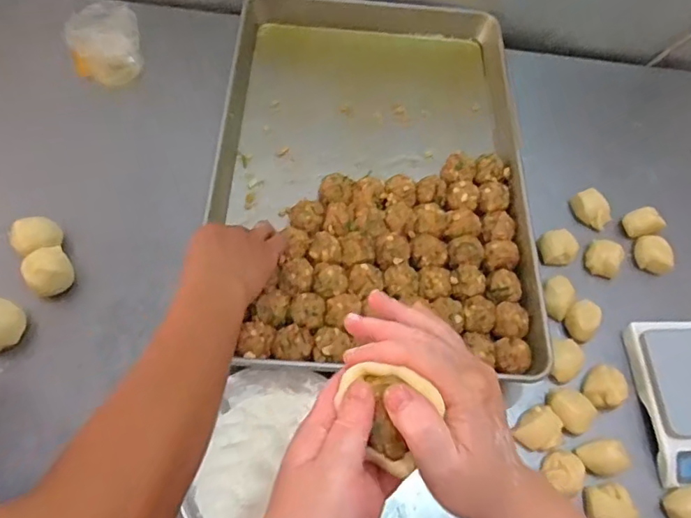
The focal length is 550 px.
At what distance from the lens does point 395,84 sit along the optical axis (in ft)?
2.85

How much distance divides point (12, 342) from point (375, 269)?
42.2cm

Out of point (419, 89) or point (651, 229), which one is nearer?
point (651, 229)

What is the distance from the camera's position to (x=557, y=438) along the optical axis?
623mm

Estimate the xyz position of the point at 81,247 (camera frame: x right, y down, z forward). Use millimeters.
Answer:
(-357, -16, 742)

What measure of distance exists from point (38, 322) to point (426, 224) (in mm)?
500

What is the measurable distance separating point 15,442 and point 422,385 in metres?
0.51

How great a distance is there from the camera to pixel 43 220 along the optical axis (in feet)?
2.22

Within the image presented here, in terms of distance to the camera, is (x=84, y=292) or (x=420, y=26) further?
(x=420, y=26)

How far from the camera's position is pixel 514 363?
0.61m

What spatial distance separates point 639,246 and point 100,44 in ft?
2.76

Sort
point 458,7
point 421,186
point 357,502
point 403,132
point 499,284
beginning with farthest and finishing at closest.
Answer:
point 458,7
point 403,132
point 421,186
point 499,284
point 357,502

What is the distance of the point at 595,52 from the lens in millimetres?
1026

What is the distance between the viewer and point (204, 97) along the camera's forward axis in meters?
0.82

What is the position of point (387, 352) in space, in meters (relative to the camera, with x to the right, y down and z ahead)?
(0.025, 0.057, 0.330)

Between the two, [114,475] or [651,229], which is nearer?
[114,475]

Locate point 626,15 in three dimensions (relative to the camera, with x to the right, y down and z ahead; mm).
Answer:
(500, -433, 976)

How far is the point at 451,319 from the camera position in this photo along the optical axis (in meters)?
0.63

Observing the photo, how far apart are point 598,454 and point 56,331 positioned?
0.66 metres

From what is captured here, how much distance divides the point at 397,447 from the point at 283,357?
11.77 inches

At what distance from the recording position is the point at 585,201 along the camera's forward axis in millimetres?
766

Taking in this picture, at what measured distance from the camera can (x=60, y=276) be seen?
0.64 metres

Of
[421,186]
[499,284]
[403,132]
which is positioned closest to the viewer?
[499,284]
